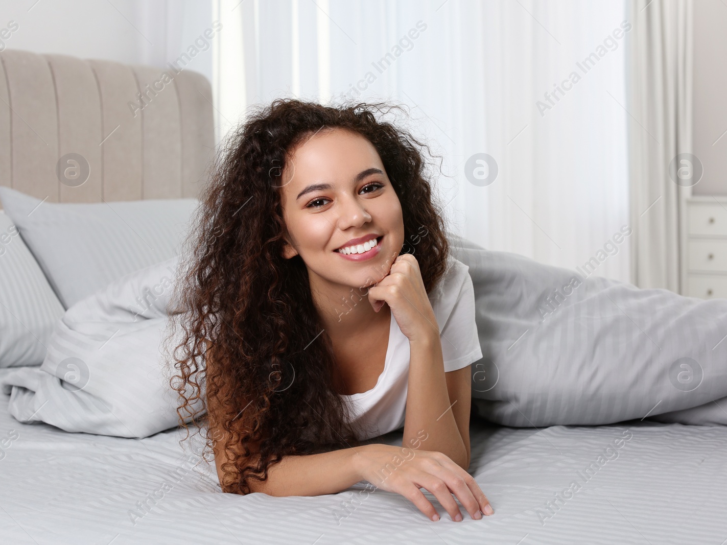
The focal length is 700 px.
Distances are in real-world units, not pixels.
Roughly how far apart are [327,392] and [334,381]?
0.06 meters

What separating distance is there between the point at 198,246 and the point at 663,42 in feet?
9.37

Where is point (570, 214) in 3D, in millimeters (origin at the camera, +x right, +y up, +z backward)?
(955, 269, -3186)

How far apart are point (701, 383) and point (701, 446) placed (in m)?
0.11

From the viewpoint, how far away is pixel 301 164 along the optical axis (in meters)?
1.06

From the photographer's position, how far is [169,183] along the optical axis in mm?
2574

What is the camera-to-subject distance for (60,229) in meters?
1.76

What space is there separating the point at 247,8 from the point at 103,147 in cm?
83

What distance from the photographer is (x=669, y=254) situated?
3.28 metres

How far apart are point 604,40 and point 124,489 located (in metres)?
2.92

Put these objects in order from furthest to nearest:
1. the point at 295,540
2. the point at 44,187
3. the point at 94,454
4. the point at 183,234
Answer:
the point at 44,187, the point at 183,234, the point at 94,454, the point at 295,540

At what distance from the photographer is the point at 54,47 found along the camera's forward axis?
8.02ft

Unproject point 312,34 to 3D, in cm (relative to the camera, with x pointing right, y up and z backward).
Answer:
(-20, 95, -279)

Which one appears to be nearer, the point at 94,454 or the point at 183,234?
the point at 94,454

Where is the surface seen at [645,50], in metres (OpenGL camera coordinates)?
(1.32, 1.04, -3.22)

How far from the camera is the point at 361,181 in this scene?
1048 mm

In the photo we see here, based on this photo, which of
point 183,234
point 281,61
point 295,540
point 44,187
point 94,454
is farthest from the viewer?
point 281,61

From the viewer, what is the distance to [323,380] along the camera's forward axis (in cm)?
113

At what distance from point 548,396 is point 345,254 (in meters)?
0.47

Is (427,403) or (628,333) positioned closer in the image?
(427,403)

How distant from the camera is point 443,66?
9.60ft

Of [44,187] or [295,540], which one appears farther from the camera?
[44,187]

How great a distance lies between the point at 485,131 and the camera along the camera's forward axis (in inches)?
118
